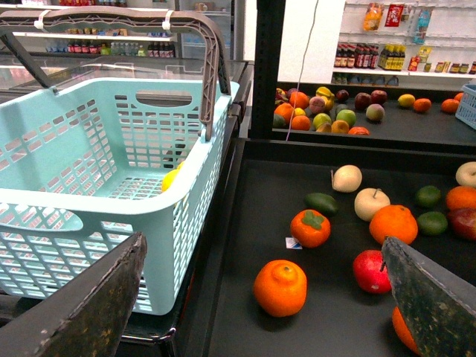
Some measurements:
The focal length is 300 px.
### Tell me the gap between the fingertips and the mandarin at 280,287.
41.3 centimetres

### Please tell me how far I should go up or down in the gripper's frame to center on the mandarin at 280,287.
down 32.0 centimetres

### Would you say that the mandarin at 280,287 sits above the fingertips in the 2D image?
no

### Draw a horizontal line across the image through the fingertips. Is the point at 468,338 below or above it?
below

